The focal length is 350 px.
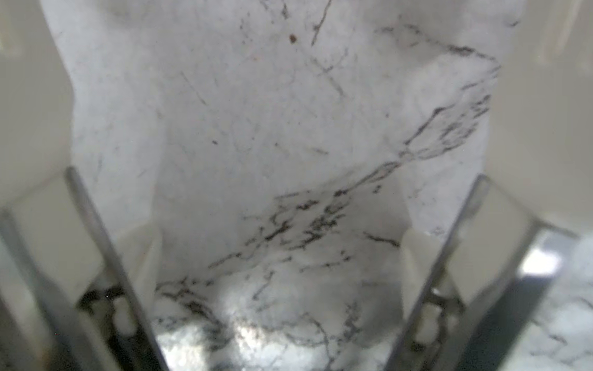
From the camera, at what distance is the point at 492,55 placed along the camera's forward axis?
0.282 feet

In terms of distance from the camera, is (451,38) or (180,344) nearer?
(451,38)

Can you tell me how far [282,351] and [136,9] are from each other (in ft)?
0.31

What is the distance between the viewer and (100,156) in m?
0.09

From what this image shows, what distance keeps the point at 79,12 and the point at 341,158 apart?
0.242 ft

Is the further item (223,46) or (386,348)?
(386,348)

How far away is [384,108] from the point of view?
0.09 meters

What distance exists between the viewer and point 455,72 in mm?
87

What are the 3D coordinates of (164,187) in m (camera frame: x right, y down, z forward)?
(-0.035, 0.000, 0.091)

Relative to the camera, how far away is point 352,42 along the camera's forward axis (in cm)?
8.3

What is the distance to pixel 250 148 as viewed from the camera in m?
0.09

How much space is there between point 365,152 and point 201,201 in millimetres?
45

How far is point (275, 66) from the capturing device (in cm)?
8.4

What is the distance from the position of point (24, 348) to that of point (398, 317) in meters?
0.11

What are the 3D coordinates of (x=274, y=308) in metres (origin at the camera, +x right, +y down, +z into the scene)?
(-0.007, 0.031, 0.103)

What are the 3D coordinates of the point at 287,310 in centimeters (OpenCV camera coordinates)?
(-0.3, 3.1, 10.3)

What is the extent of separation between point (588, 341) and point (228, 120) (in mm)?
117

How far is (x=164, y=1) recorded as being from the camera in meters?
0.08

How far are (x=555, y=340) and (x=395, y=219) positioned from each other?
0.190 ft

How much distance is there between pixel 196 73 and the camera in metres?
0.08

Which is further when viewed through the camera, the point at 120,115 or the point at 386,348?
the point at 386,348
